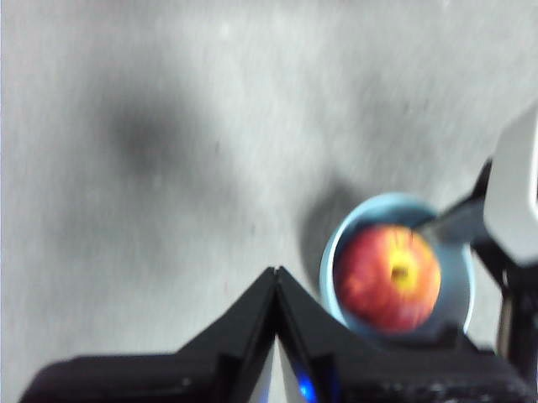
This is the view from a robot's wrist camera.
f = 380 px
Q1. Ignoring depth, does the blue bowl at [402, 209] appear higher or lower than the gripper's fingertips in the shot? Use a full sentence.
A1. The blue bowl at [402, 209] is higher in the shot.

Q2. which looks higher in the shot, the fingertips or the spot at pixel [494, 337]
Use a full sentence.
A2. In the shot, the fingertips appear higher than the spot at pixel [494, 337].

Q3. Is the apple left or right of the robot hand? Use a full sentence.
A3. The side of the gripper that the apple is on is the right.

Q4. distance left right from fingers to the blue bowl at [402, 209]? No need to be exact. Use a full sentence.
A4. The lateral move that lines the hand up with the blue bowl is 10 centimetres to the right.

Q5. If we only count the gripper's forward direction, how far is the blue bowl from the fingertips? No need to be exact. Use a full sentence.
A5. The approach depth from the fingertips to the blue bowl is about 16 centimetres.

